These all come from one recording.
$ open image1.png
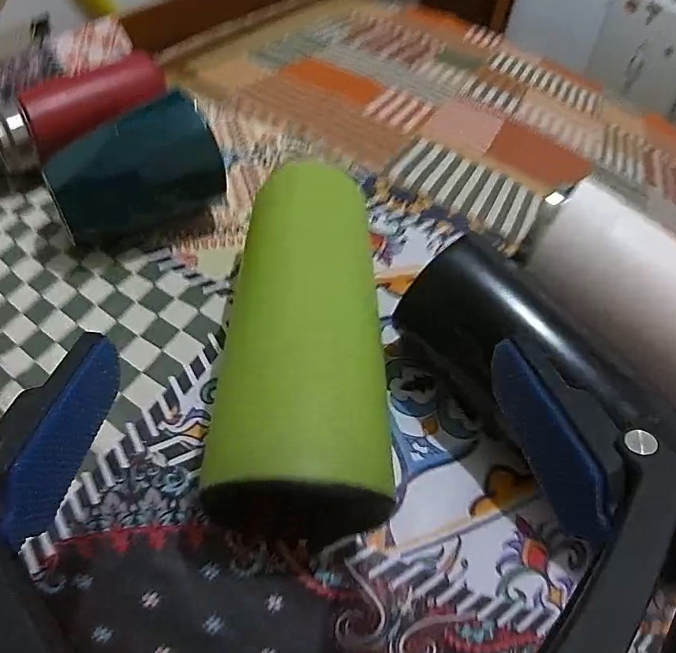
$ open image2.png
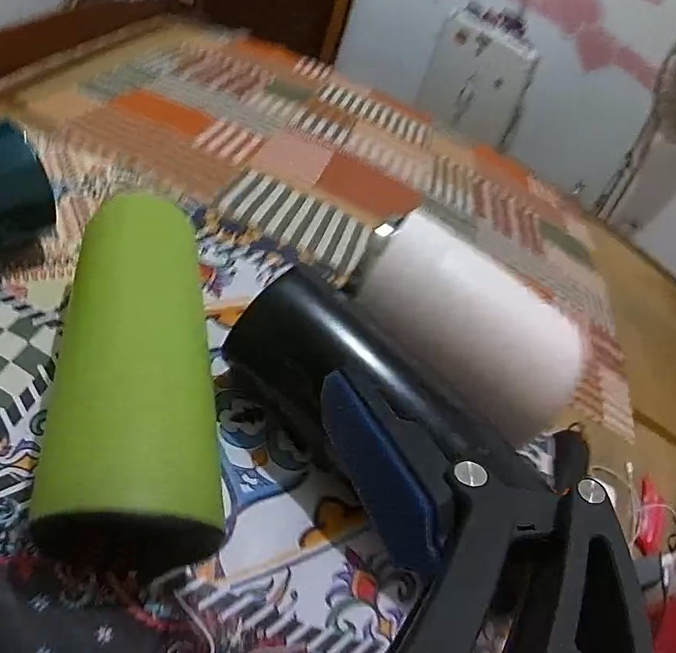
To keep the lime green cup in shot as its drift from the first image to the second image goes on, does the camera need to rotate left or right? left
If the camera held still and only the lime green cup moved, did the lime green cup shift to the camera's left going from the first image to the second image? yes
